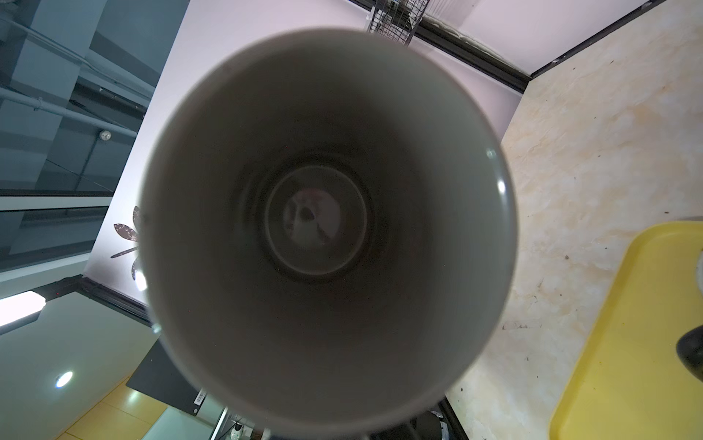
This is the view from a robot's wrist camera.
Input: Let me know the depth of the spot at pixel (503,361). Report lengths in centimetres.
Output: 38.2 centimetres.
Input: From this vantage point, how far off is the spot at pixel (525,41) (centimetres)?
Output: 59.8 centimetres.
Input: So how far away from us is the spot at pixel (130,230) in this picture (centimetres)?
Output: 72.2 centimetres.
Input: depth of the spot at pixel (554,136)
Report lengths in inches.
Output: 18.8 inches.
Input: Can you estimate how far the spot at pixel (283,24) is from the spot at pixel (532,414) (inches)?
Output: 36.4 inches.
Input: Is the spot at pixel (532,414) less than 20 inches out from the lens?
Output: Yes.
